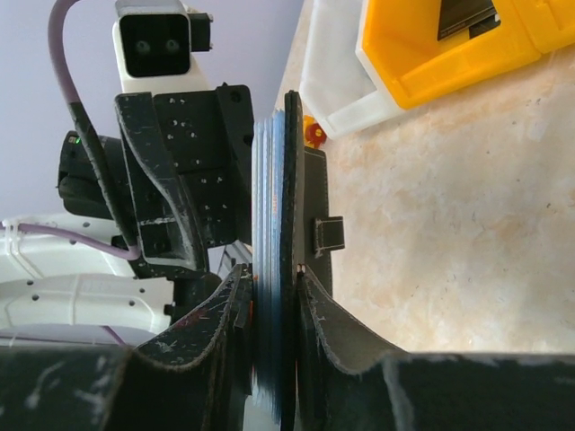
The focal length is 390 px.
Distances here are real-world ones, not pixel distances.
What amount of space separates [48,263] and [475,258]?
372mm

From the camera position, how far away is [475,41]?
10.18 inches

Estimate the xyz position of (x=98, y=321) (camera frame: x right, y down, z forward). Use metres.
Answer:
(-0.219, 0.122, 0.444)

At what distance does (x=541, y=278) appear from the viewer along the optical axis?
23.6 centimetres

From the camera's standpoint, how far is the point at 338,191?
1.544 feet

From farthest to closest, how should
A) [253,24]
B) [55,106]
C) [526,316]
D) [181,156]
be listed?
[253,24] → [55,106] → [526,316] → [181,156]

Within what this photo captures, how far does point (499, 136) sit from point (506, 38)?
69 millimetres

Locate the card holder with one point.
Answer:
(313, 202)

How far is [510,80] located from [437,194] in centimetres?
9.9

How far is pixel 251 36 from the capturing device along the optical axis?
0.748m

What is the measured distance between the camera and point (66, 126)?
0.670 metres

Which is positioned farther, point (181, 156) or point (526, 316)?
point (526, 316)

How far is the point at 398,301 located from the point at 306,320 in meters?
0.270

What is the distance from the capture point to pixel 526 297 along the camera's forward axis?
241 mm

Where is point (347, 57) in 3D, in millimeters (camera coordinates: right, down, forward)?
(69, -184, 451)

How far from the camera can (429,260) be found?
31.8 cm

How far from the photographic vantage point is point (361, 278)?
1.298ft

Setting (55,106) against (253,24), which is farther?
(253,24)
